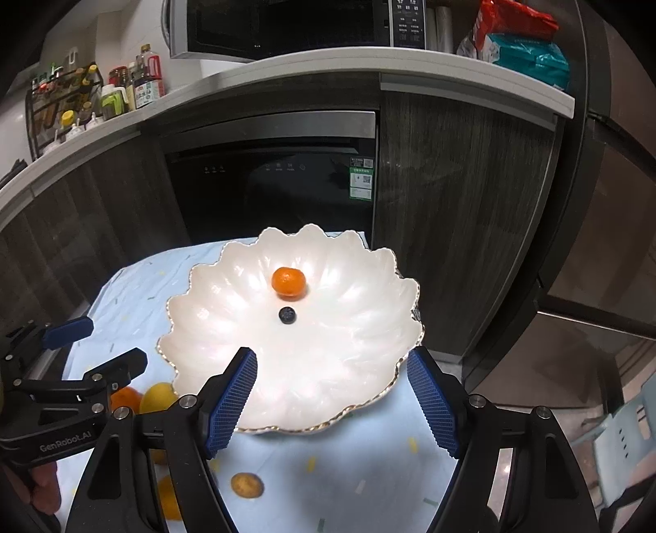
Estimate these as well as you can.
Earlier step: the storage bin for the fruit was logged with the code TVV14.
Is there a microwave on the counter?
Yes, there is a microwave on the counter.
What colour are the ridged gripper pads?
Blue
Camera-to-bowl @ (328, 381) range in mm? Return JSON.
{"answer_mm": 247}
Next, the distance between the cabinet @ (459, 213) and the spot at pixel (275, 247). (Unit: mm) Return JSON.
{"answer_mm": 339}
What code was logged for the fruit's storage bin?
The storage bin's code was TVV14.
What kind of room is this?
It is a kitchen.
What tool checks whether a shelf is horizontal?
A spirit level
